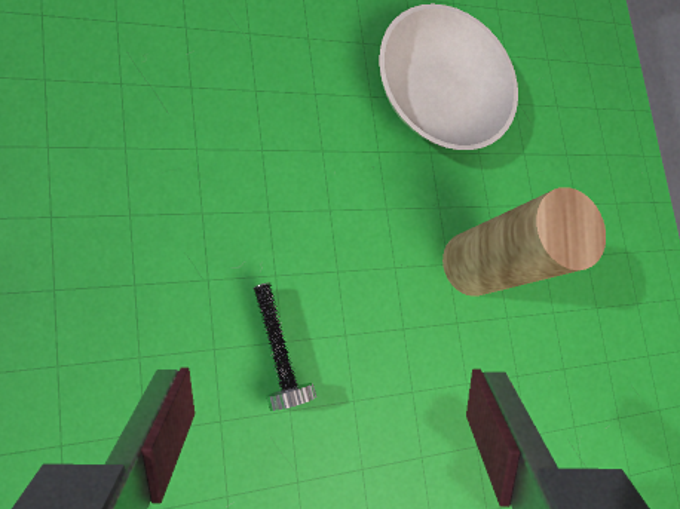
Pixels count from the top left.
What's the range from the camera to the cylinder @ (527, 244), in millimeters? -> 241 millimeters.
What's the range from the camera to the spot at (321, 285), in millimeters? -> 279 millimeters.
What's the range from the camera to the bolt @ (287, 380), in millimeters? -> 246 millimeters.
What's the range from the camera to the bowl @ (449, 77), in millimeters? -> 335 millimeters.
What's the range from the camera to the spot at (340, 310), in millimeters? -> 280 millimeters.
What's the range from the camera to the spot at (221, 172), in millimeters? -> 275 millimeters.
